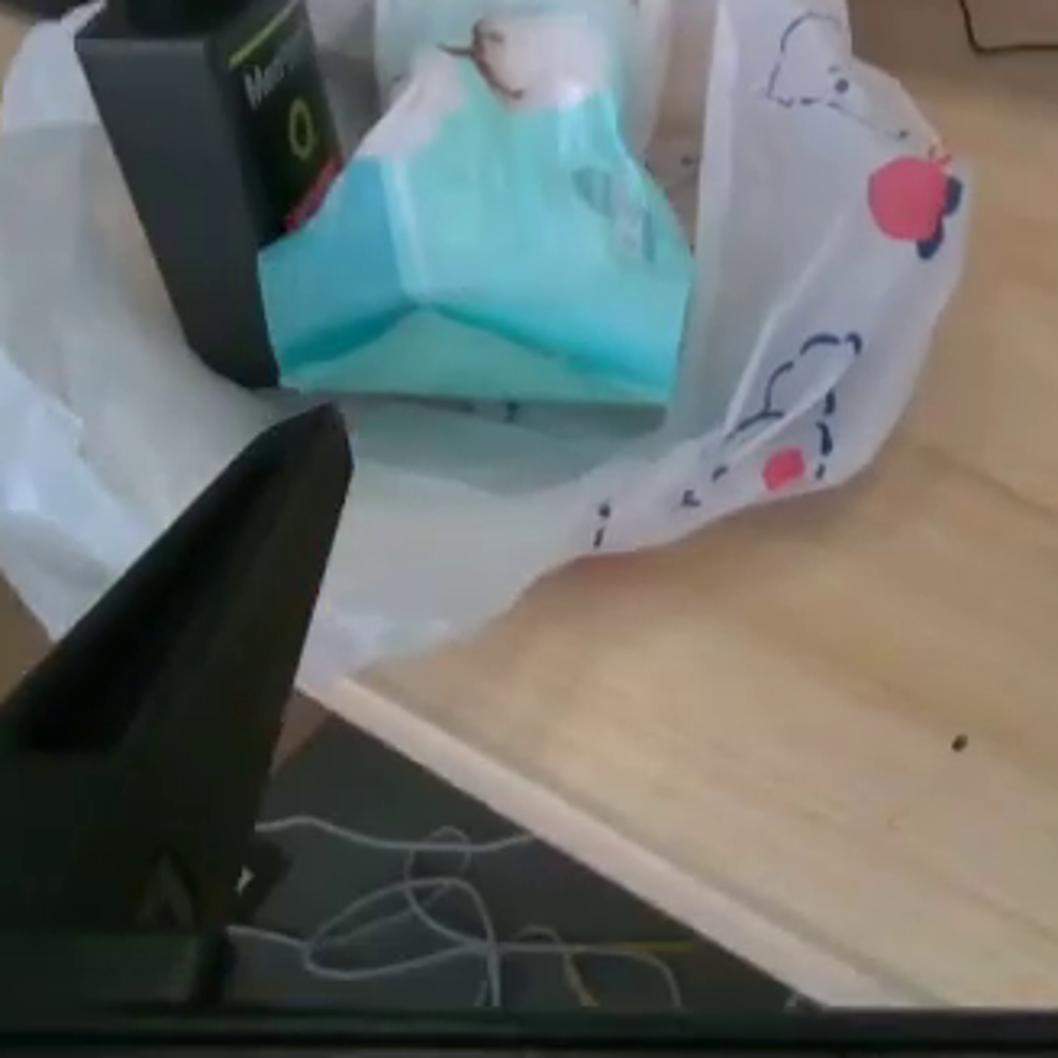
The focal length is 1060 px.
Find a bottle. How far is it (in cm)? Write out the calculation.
Pixel: (217, 137)
Endpoints: (117, 158), (324, 107)
Size in the image = sqrt((324 - 117)^2 + (158 - 107)^2) = 213 px
True size: about 5.1 cm
Depth = focal length * true size / size in the image = 1060 * 5.1 / 213 = 25.4 cm
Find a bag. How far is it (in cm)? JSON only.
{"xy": [727, 382], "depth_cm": 24.2}
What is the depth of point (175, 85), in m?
0.23
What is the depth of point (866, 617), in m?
0.23
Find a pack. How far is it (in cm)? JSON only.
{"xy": [498, 237], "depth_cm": 23.7}
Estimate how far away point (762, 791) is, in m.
0.20
